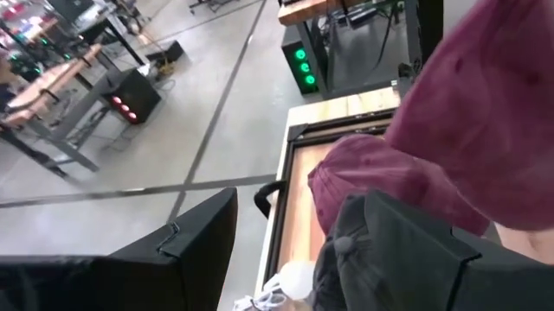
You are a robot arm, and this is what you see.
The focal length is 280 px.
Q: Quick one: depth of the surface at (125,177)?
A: 8.7 ft
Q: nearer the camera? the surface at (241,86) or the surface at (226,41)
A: The surface at (241,86)
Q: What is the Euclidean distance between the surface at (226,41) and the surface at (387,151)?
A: 13.1 ft
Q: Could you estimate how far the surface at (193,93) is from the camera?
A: 10.8 ft
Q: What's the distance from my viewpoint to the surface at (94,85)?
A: 10.5 ft
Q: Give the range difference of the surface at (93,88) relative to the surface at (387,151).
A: 9.0 ft
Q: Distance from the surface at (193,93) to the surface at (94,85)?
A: 3.7 ft
